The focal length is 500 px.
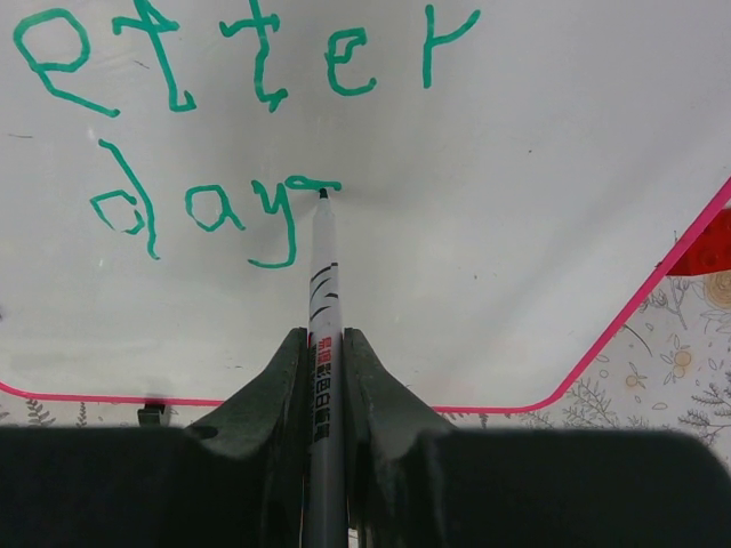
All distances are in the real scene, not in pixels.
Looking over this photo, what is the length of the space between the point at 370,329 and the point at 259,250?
7.6 centimetres

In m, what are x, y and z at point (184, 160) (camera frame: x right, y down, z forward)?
(-0.065, -0.041, 0.173)

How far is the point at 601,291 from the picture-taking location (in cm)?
23.9

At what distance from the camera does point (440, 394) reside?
1.007ft

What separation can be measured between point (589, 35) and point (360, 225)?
9.9 centimetres

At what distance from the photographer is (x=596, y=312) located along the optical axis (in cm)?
25.1

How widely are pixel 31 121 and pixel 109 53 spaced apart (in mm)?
41

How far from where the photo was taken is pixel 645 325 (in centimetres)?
37.3

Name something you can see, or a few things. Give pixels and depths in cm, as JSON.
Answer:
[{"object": "marker", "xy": [324, 298], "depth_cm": 14.1}]

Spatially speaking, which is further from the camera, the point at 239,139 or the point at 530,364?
the point at 530,364

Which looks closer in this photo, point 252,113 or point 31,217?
point 252,113

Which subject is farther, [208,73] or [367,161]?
[367,161]

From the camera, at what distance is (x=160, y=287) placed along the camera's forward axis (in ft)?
0.731

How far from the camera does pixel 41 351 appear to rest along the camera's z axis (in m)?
0.256

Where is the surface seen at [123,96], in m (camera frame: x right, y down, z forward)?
(-0.078, -0.057, 0.153)

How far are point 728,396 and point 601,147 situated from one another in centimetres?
30.8

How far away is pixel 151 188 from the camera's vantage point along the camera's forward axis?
0.181 m

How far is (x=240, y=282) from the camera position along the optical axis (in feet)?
0.730
